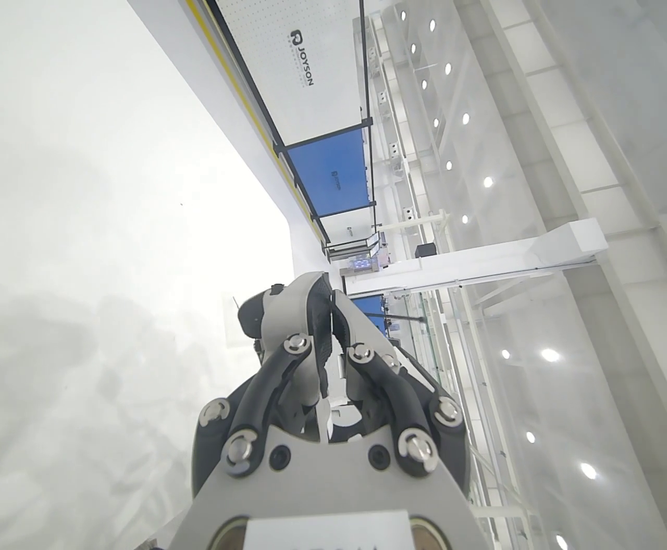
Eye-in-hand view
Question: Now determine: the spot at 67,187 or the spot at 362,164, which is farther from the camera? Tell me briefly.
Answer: The spot at 362,164 lies farther out.

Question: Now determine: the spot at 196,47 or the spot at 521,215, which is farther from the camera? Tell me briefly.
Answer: The spot at 521,215 lies farther out.

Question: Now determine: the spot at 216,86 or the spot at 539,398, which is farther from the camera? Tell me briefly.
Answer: The spot at 539,398 lies farther out.

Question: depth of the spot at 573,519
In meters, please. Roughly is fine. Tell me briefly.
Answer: I'd estimate 2.8 m.

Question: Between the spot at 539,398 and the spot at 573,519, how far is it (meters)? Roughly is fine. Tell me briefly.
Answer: Roughly 1.5 m.

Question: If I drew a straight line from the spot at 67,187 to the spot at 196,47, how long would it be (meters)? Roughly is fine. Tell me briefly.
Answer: The distance is about 1.9 m.

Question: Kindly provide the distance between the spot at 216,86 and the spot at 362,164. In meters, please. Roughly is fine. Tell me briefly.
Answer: Estimated: 1.7 m.

